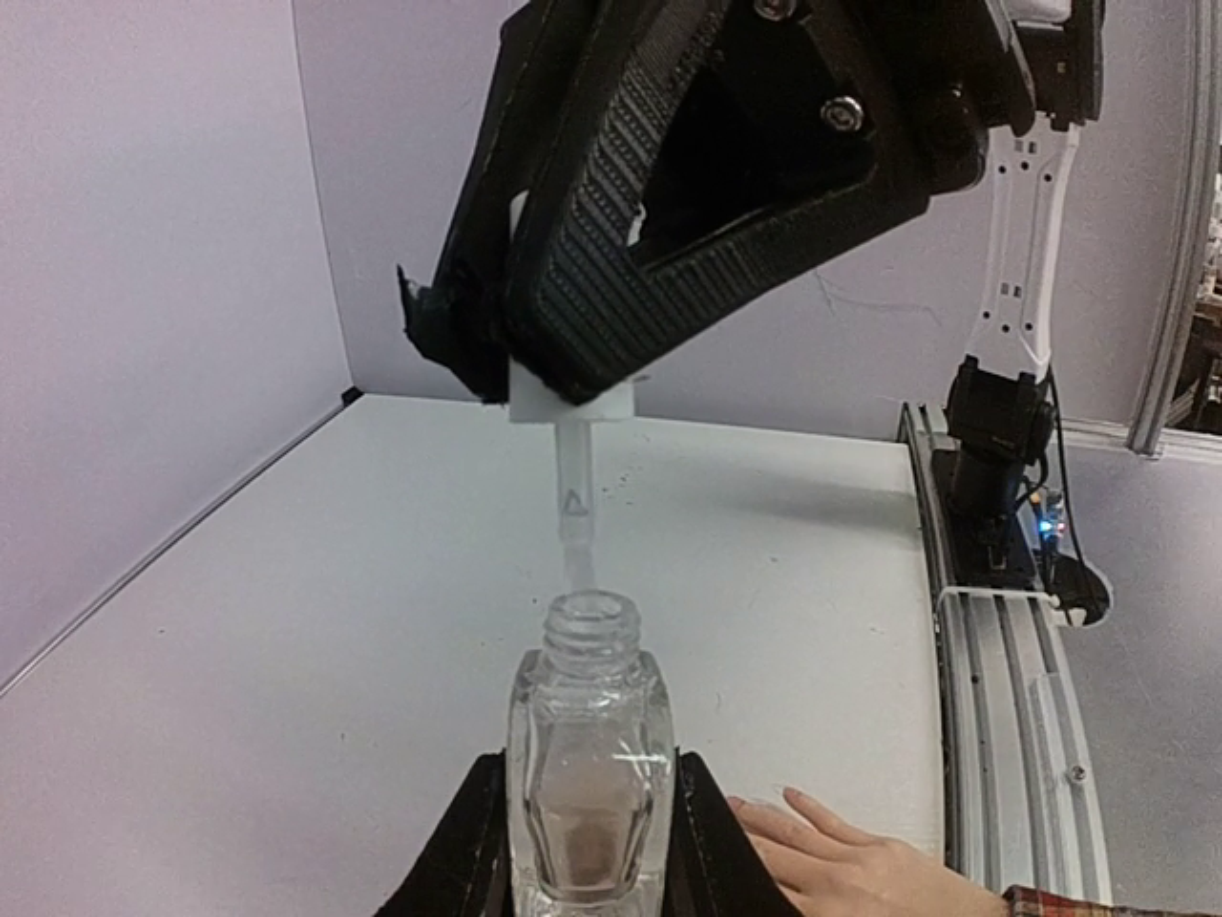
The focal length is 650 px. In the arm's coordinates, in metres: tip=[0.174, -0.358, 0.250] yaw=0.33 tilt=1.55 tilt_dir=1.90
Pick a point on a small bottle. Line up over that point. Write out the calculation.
Small bottle: at (592, 736)
Where the gripper would land: (597, 775)
Gap right in the image: about 0.001 m
Gap up in the image: about -0.009 m (measured in the arm's xy plane; from this camera angle, the point appears above the landing spot)
Image right, in the arm's axes = (cos(yaw), sin(yaw)) = (cos(0.33), sin(0.33)) = (0.946, 0.324)
Image up, in the arm's axes = (-sin(yaw), cos(yaw)) = (-0.324, 0.946)
Move = gap right * image right + gap up * image up = 0.001 * (0.946, 0.324) + (-0.009) * (-0.324, 0.946) = (0.004, -0.008) m
Goal = tip + move = (0.174, -0.358) + (0.004, -0.008) = (0.178, -0.366) m
Distance to move = sqrt(0.004^2 + (-0.008)^2) = 0.009 m
Lined up already (within 0.02 m)? 0.009 < 0.02, so yes
